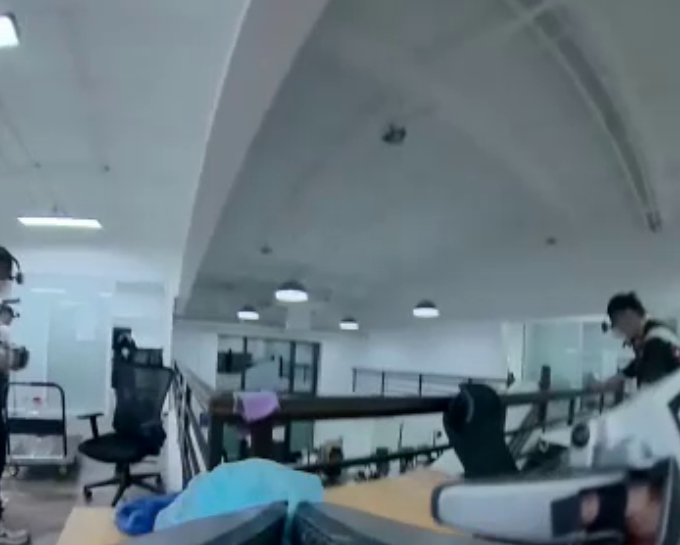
(1) How much extra depth does the surface at (149, 95) have over the surface at (63, 518), in m? No need to be exact. Digits only.
Solution: 1.8
(2) How far away does the surface at (169, 175) sit from the point where this was shot, in m? No need to be exact. Digits only.
Solution: 4.0
(3) Does the surface at (461, 430) appear closer to the camera than the surface at (447, 189) in this picture? Write 1 for yes and 0 for no.
Solution: 1
(4) Depth reading at the surface at (126, 449), in m? No need to be exact. Digits only.
Solution: 1.4
(5) How far from the camera would you say the surface at (455, 148) is, in m? No need to be exact. Digits only.
Solution: 3.3
(6) what's the real distance the surface at (461, 430) to the surface at (447, 189)
Use m. No need to be exact. Digits only.
Solution: 3.5
